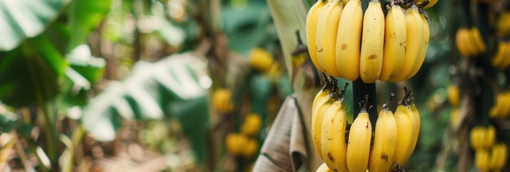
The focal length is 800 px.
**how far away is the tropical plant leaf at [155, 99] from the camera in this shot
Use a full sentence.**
Relative to the camera, the tropical plant leaf at [155, 99] sits at a depth of 2.82 metres.

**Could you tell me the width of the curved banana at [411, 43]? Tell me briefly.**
Measured across, the curved banana at [411, 43] comes to 0.03 metres.

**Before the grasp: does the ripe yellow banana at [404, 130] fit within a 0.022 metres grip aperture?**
No

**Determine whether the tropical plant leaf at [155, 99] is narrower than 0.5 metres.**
Yes

